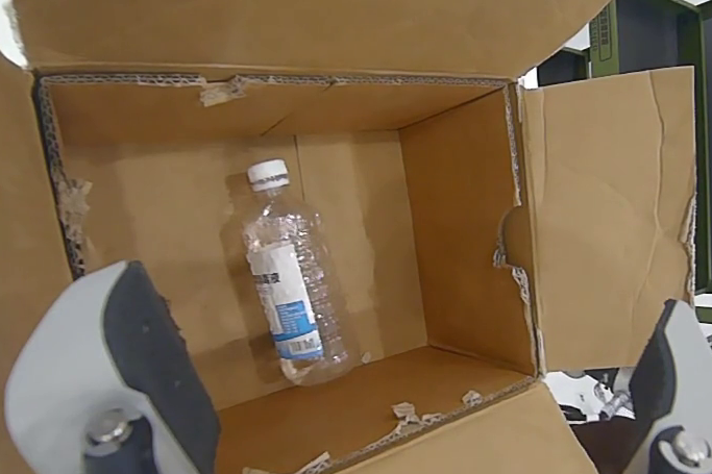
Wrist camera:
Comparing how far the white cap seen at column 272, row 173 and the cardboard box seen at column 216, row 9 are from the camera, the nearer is the cardboard box.
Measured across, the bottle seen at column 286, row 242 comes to 6 centimetres.
